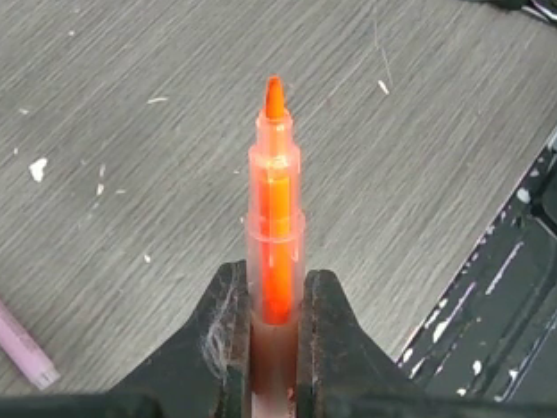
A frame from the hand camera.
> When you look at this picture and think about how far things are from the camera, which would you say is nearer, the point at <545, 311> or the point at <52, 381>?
point at <52, 381>
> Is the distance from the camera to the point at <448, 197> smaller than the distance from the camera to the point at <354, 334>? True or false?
false
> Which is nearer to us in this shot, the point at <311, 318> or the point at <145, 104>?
point at <311, 318>
